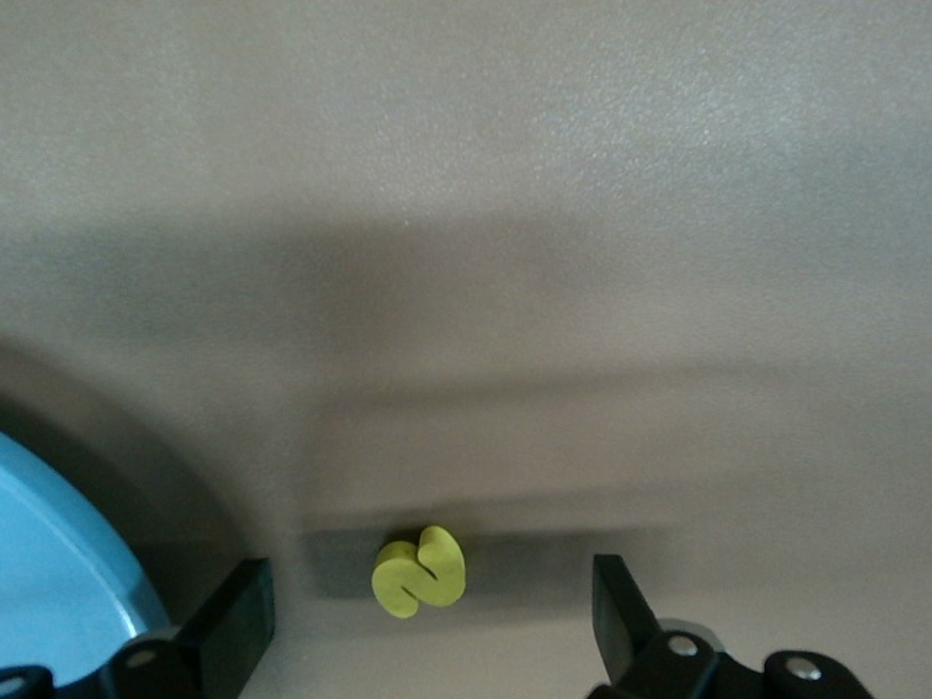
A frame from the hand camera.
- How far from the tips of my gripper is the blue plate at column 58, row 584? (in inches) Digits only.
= 3.9
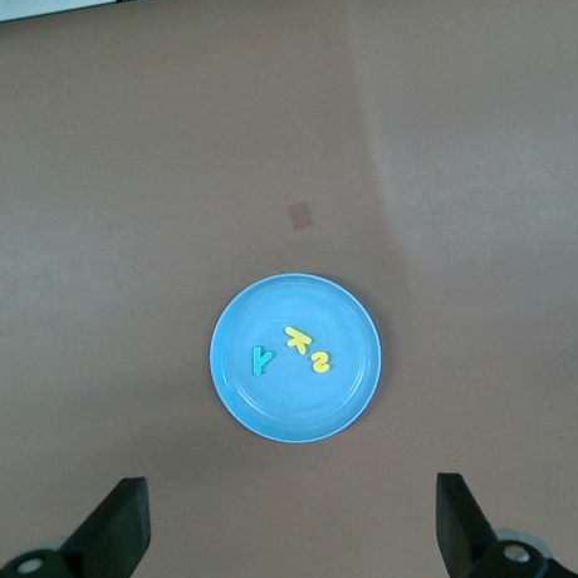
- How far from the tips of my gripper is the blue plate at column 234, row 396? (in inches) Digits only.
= 16.8
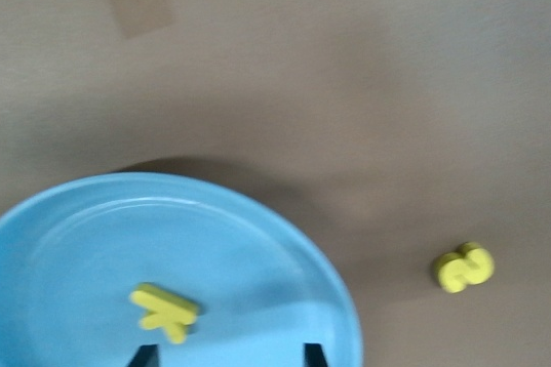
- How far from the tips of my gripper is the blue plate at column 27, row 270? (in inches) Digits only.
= 4.3
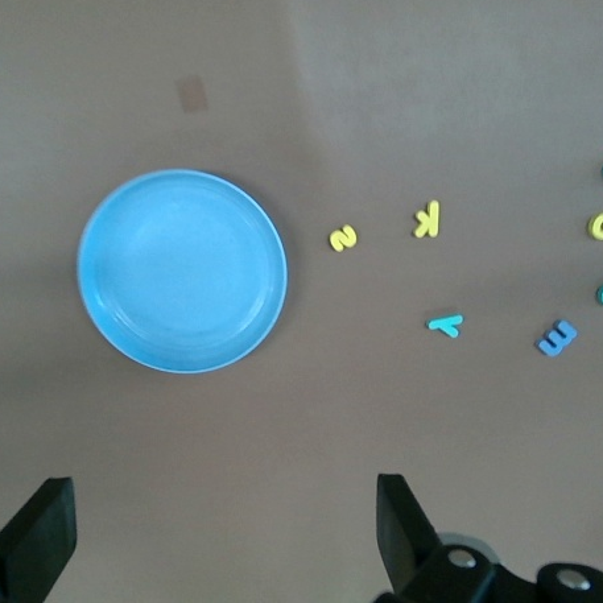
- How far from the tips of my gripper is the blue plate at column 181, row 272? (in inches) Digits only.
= 14.0
